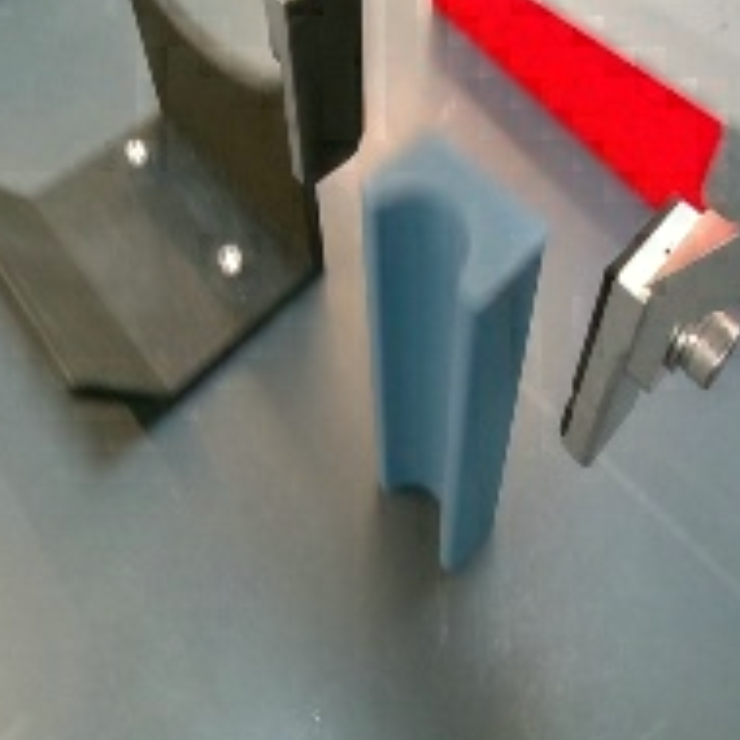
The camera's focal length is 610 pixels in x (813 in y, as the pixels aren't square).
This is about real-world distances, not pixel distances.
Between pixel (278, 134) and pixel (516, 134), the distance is 13.5 centimeters.
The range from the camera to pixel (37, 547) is 21.3 centimeters.
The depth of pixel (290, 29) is 11.4 centimeters.
